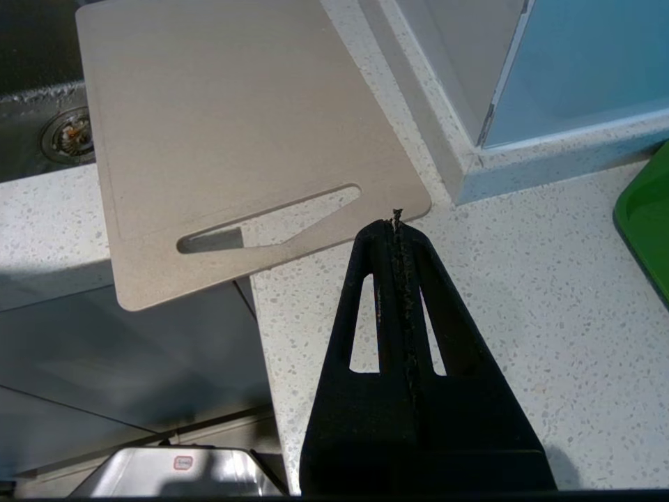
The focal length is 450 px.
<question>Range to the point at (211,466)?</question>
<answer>82.8 centimeters</answer>
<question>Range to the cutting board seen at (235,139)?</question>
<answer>39.0 centimeters</answer>
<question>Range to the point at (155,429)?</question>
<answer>92.6 centimeters</answer>
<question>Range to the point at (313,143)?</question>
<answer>38.2 centimeters</answer>
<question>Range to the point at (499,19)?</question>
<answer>25.1 centimeters</answer>
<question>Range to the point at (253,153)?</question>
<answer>38.1 centimeters</answer>
